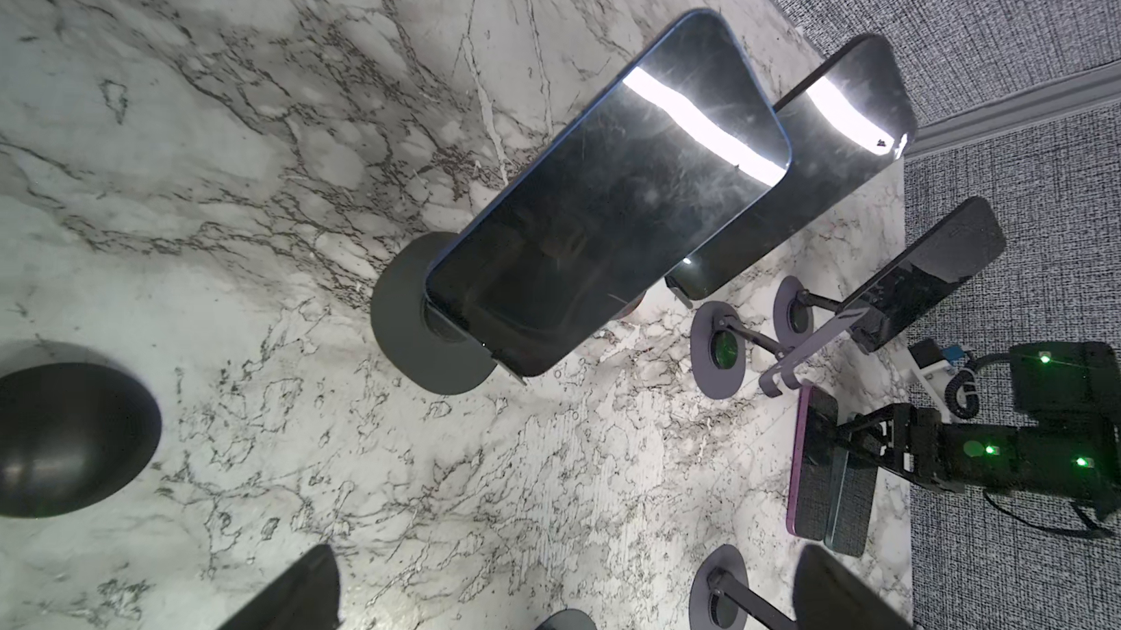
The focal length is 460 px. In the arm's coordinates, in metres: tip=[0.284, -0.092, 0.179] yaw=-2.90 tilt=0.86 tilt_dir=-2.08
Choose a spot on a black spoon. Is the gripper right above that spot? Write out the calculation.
Black spoon: at (48, 439)
Going straight down, the gripper lands at: (350, 452)
Gap right in the image: about -0.099 m
Gap up in the image: about 0.017 m
Image right, in the arm's axes = (cos(yaw), sin(yaw)) = (cos(-2.90), sin(-2.90)) = (-0.971, -0.239)
Image up, in the arm's axes = (-sin(yaw), cos(yaw)) = (0.239, -0.971)
Move = gap right * image right + gap up * image up = -0.099 * (-0.971, -0.239) + 0.017 * (0.239, -0.971) = (0.100, 0.007) m
Target = tip + move = (0.284, -0.092) + (0.100, 0.007) = (0.384, -0.085) m
Length of the move = sqrt(0.100^2 + 0.007^2) = 0.100 m
Lined up (within 0.02 m)? 0.100 >= 0.02, so no
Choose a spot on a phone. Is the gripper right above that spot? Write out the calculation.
Phone: at (674, 150)
Going straight down, the gripper lands at: (350, 452)
Gap right in the image: about 0.069 m
Gap up in the image: about 0.111 m
Image right, in the arm's axes = (cos(yaw), sin(yaw)) = (cos(-2.90), sin(-2.90)) = (-0.971, -0.239)
Image up, in the arm's axes = (-sin(yaw), cos(yaw)) = (0.239, -0.971)
Move = gap right * image right + gap up * image up = 0.069 * (-0.971, -0.239) + 0.111 * (0.239, -0.971) = (-0.040, -0.124) m
Target = tip + move = (0.284, -0.092) + (-0.040, -0.124) = (0.244, -0.216) m
Length of the move = sqrt((-0.040)^2 + (-0.124)^2) = 0.130 m
Lined up (within 0.02 m)? 0.130 >= 0.02, so no
